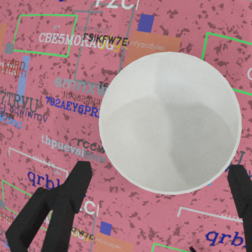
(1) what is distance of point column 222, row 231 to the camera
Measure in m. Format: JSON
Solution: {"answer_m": 0.230}
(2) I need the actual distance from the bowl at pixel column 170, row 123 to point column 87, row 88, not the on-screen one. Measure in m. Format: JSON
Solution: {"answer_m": 0.104}
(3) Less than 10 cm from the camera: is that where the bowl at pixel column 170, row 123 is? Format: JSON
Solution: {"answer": false}
